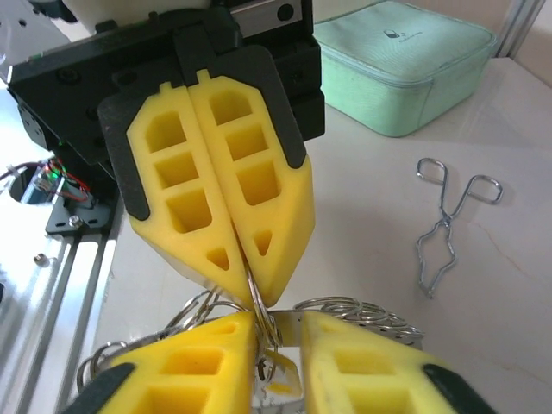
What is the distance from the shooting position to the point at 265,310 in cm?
8.8

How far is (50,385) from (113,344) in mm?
54

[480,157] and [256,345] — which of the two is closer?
[256,345]

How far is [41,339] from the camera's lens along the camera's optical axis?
0.30 meters

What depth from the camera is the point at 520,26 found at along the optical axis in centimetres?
67.3

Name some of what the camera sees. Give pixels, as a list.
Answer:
- wire ring (264,311)

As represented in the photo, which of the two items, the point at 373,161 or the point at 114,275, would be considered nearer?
the point at 114,275

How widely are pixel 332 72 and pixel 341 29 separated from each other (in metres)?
0.09

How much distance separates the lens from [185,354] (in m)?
0.07

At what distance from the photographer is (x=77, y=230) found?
14.66 inches

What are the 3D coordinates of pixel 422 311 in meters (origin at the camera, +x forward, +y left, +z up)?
(0.315, -0.138, -0.098)

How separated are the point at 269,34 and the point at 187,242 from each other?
0.09 m

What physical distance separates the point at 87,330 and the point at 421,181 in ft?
1.33

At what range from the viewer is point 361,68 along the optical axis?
0.46 meters

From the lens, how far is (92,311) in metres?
0.32

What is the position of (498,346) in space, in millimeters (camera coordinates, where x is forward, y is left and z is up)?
(294, -197, -122)

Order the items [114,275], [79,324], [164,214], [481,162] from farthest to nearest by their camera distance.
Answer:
[481,162] → [114,275] → [79,324] → [164,214]

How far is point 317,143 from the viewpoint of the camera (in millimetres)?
486
